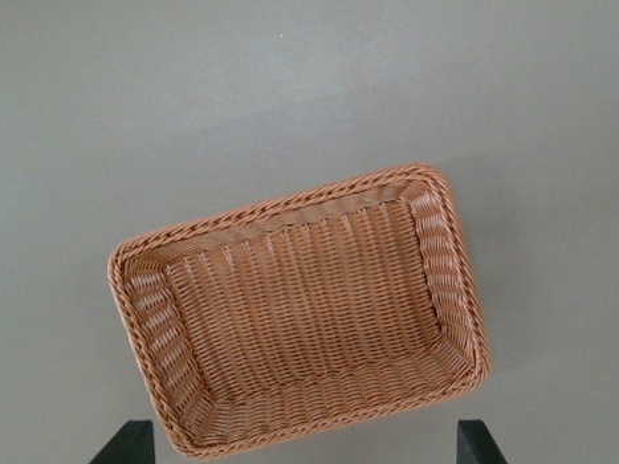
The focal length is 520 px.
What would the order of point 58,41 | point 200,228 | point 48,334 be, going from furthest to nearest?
point 48,334 > point 58,41 > point 200,228

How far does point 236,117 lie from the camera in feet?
1.775

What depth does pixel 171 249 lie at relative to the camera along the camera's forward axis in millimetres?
534

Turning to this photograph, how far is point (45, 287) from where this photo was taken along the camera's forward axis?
0.576 metres

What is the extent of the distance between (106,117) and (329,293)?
29.9cm

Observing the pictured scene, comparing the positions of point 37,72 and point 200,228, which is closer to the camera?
point 200,228

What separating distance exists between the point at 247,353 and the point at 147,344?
0.109 metres

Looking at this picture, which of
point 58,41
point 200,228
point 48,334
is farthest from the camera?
point 48,334

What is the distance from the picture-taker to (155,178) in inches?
21.80

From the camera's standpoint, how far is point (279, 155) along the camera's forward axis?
0.546m

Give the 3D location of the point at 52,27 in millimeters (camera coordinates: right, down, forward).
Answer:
(-260, -207, 534)

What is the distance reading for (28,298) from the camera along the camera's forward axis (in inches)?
22.76

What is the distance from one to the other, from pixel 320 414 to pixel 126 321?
8.59 inches

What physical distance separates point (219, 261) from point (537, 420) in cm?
40.9

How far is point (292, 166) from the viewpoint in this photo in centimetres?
54.7

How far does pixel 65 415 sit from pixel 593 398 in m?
0.608

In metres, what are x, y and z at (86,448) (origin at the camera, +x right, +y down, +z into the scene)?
(-0.257, 0.251, 0.602)

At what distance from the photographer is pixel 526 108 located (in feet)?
1.734

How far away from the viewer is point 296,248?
55.7cm

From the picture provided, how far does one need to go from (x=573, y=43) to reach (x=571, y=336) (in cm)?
31.9

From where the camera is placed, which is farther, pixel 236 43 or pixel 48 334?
pixel 48 334

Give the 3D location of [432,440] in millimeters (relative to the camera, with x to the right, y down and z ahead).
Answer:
(144, 244, 587)

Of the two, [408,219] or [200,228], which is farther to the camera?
[408,219]
